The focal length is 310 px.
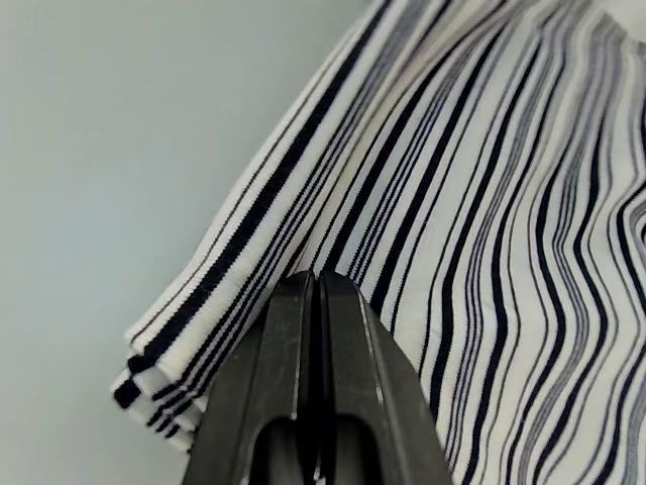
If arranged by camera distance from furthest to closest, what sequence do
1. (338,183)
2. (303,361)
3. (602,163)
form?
(602,163)
(338,183)
(303,361)

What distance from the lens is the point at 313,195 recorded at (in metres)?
0.10

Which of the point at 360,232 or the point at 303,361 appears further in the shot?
the point at 360,232

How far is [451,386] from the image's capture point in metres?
0.11

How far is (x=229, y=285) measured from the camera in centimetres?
8.1

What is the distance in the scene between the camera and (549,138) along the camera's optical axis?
0.461 ft

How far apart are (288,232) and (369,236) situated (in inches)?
1.18

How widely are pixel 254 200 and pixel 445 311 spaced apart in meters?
0.07

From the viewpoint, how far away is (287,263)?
9.2 centimetres

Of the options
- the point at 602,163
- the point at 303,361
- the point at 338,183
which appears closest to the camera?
the point at 303,361

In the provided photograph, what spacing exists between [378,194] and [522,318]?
0.237 feet

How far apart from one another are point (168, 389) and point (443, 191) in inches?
4.31

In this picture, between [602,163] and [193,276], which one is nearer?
[193,276]

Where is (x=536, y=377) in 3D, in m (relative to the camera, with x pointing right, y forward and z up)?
(0.081, 0.115, -0.044)

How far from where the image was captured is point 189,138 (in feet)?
0.34

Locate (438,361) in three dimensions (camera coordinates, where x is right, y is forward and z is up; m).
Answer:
(0.040, 0.105, -0.035)

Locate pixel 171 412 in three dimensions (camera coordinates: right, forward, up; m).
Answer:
(-0.038, 0.077, -0.039)

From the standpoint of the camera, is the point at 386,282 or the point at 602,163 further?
the point at 602,163

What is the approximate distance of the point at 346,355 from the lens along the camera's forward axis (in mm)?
61

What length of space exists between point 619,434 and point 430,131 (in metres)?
0.14

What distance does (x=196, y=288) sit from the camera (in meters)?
0.08

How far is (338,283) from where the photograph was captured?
3.12 inches

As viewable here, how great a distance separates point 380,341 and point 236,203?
5.5cm
